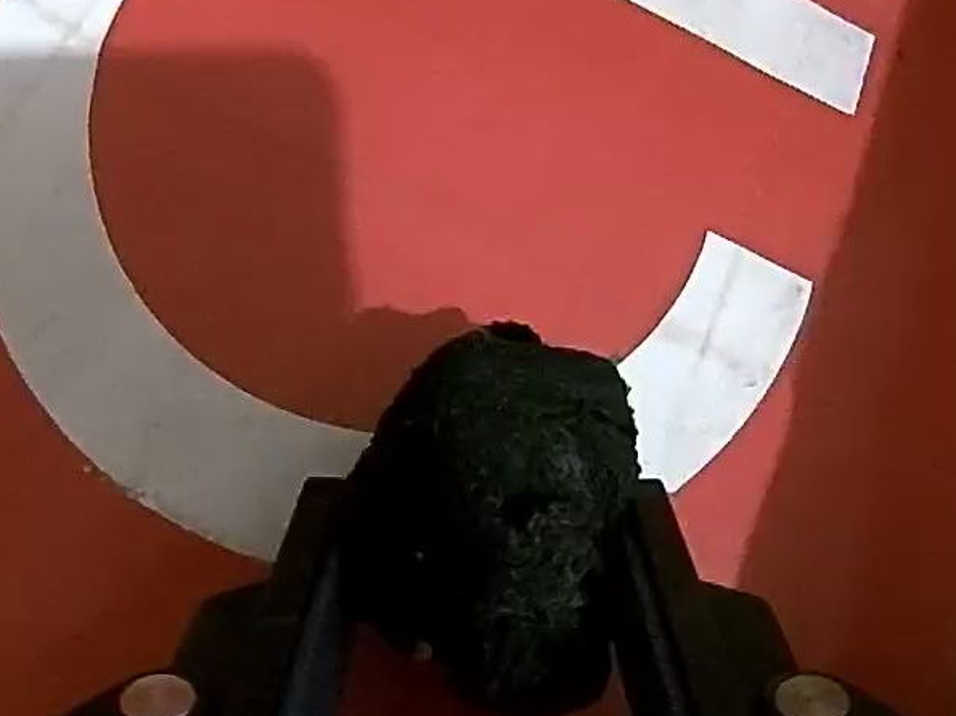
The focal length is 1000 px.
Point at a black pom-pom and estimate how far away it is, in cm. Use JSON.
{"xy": [487, 484], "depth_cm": 10.0}
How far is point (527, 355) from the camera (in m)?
0.111
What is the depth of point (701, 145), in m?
0.159
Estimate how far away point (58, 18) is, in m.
0.142
